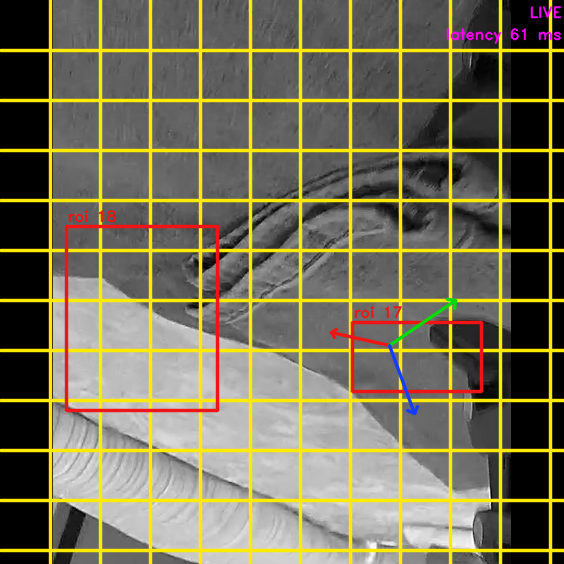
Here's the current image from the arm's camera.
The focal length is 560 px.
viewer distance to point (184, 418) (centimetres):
66.5
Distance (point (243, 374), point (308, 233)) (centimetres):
30.0
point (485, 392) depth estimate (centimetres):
8.9
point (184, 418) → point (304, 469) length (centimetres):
20.0
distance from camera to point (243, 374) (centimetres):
47.4
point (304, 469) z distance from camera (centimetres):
76.0
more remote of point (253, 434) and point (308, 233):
point (253, 434)
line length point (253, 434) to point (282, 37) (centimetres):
58.2
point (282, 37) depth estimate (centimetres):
12.9
